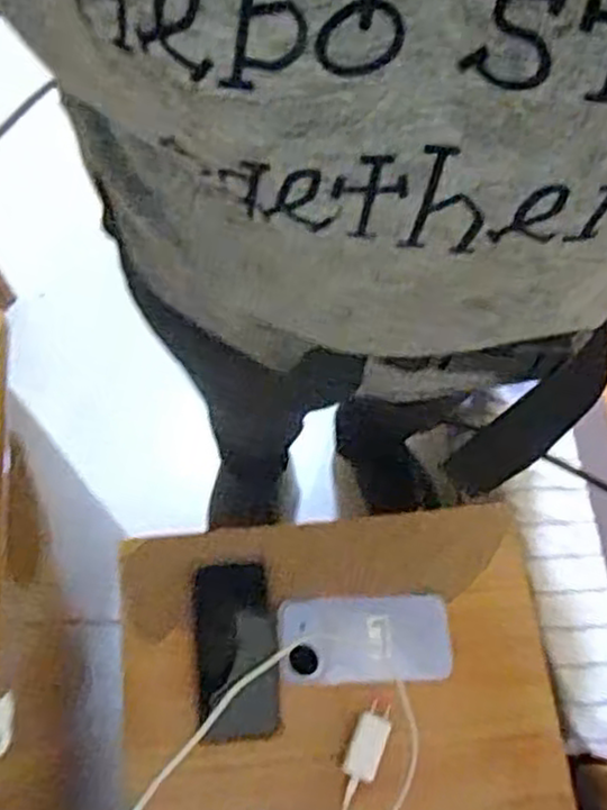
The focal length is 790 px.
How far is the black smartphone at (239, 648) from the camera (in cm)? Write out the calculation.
Edges: (232, 563), (239, 741)
Physical span across the line of sight ≈ 16.8 cm
Span in pixels = √((239 − 232)² + (741 − 563)²) = 178 px
Depth = focal length × physical span / span in pixels = 790 × 16.8 / 178 = 74.6 cm
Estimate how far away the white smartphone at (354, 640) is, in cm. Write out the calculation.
Edges: (278, 644), (451, 639)
Physical span across the line of sight ≈ 16.6 cm
Span in pixels = √((451 − 278)² + (644 − 639)²) = 173 px
Depth = focal length × physical span / span in pixels = 790 × 16.6 / 173 = 75.8 cm
